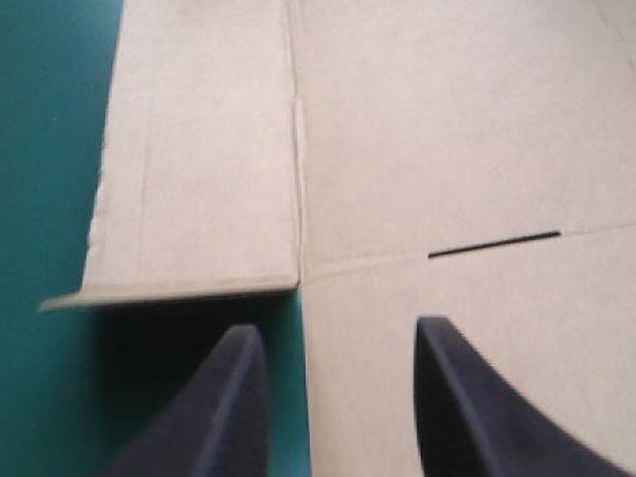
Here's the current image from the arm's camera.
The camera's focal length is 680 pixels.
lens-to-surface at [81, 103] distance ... 42.6 centimetres
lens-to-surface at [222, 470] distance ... 8.5 centimetres
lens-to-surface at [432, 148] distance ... 34.6 centimetres
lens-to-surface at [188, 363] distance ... 30.0 centimetres
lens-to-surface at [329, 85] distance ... 37.7 centimetres
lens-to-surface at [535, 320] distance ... 29.0 centimetres
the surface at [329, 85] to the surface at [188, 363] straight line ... 17.2 centimetres
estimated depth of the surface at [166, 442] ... 8.3 centimetres
